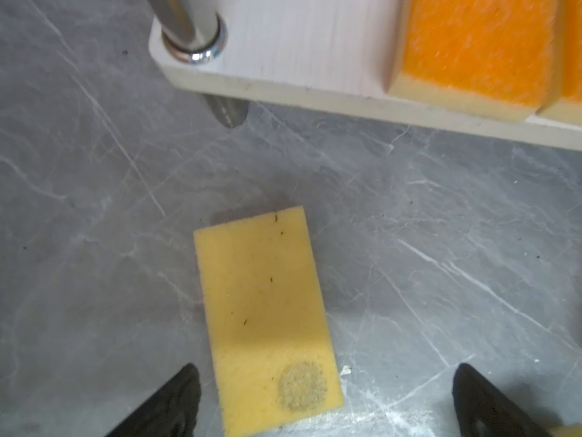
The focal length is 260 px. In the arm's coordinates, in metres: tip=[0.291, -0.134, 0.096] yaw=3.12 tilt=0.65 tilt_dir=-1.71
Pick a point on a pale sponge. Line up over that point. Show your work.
Pale sponge: at (273, 356)
Where the gripper would land: (316, 342)
Error right in the picture ~ -0.025 m
Error up in the picture ~ -0.007 m
Picture right, in the arm's axes = (cos(yaw), sin(yaw)) = (cos(3.12), sin(3.12)) = (-1.000, 0.022)
Picture up, in the arm's axes = (-sin(yaw), cos(yaw)) = (-0.022, -1.000)
Move = error right * picture right + error up * picture up = -0.025 * (-1.000, 0.022) + (-0.007) * (-0.022, -1.000) = (0.025, 0.006) m
Goal = tip + move = (0.291, -0.134) + (0.025, 0.006) = (0.316, -0.128) m
Length of the move = sqrt(0.025**2 + 0.006**2) = 0.026 m
Lined up before moving (within 0.02 m)? 0.026 >= 0.02, so no
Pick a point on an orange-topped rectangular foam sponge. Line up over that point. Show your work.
Orange-topped rectangular foam sponge: at (474, 59)
Where the gripper would land: (316, 342)
Error right in the picture ~ 0.066 m
Error up in the picture ~ 0.125 m
Picture right, in the arm's axes = (cos(yaw), sin(yaw)) = (cos(3.12), sin(3.12)) = (-1.000, 0.022)
Picture up, in the arm's axes = (-sin(yaw), cos(yaw)) = (-0.022, -1.000)
Move = error right * picture right + error up * picture up = 0.066 * (-1.000, 0.022) + 0.125 * (-0.022, -1.000) = (-0.069, -0.124) m
Goal = tip + move = (0.291, -0.134) + (-0.069, -0.124) = (0.222, -0.258) m
Length of the move = sqrt((-0.069)**2 + (-0.124)**2) = 0.142 m
Lined up before moving (within 0.02 m)? 0.142 >= 0.02, so no
